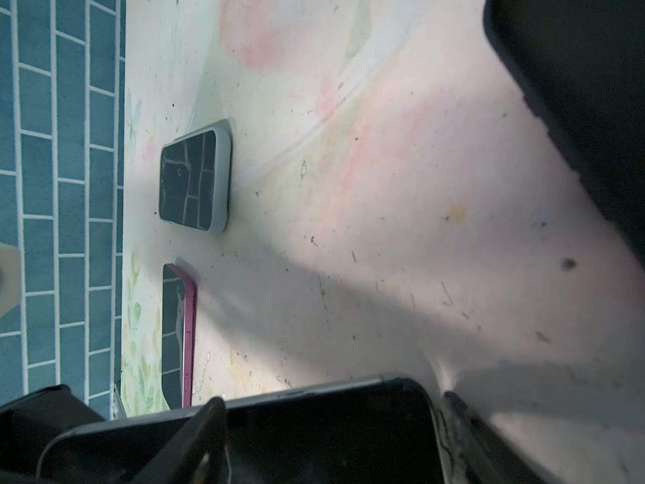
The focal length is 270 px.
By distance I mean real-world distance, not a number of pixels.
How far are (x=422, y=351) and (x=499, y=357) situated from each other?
25 mm

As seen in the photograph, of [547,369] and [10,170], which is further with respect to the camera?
[10,170]

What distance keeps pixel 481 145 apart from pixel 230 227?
172mm

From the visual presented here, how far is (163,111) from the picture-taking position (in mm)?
328

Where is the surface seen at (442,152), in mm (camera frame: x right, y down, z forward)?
(42, -29, 96)

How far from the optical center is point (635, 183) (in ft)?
0.20

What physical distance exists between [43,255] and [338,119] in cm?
61.3

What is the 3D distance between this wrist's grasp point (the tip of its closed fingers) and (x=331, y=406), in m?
0.009

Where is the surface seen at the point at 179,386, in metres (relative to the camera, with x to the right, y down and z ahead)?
(-0.141, 0.135, 0.269)

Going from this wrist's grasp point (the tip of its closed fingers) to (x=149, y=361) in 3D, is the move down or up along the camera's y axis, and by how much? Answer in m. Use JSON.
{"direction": "down", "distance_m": 0.104}

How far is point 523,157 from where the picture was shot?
7.9cm

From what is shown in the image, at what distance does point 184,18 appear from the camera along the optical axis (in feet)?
0.91

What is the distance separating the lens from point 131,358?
0.47 meters

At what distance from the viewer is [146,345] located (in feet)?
1.29

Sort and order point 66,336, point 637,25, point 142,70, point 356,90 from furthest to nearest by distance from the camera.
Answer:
point 66,336, point 142,70, point 356,90, point 637,25

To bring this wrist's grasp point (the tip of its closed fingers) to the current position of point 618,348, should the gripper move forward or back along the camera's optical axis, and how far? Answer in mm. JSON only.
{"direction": "back", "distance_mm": 28}

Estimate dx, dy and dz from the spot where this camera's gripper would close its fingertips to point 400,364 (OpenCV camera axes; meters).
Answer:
(0.030, -0.009, 0.014)

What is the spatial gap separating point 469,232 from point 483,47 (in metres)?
0.06

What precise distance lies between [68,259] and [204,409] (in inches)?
23.77

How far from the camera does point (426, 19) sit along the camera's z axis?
0.10 meters

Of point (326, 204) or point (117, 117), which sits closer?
point (326, 204)

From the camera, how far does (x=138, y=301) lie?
1.403 ft

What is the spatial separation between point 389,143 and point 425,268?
0.05 metres

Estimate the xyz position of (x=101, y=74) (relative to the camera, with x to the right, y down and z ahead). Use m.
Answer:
(-0.391, -0.277, 0.507)

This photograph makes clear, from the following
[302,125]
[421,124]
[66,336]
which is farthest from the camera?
[66,336]

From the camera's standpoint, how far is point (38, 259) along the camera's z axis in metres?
0.48

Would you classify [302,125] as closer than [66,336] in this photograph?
Yes
